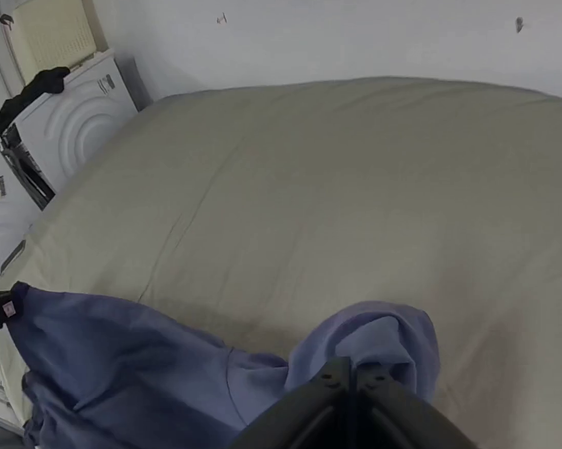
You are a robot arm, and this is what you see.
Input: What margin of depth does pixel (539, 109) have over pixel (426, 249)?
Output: 13.9 cm
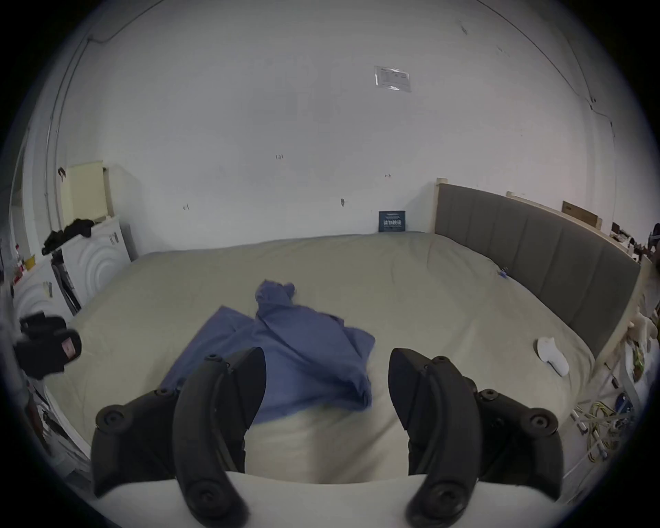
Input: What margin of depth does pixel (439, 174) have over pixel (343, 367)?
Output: 75.7 cm
